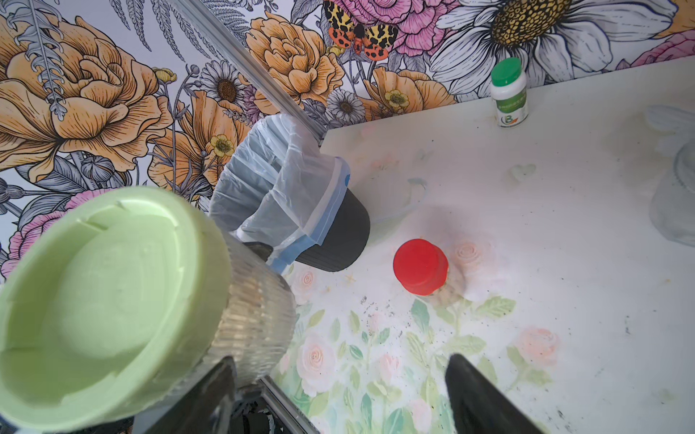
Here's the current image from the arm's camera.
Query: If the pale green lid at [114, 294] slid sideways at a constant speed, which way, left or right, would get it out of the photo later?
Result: right
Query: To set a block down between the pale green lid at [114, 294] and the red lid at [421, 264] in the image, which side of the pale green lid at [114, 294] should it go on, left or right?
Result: right
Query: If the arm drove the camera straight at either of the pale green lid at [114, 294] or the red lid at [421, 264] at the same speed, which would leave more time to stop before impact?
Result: the red lid
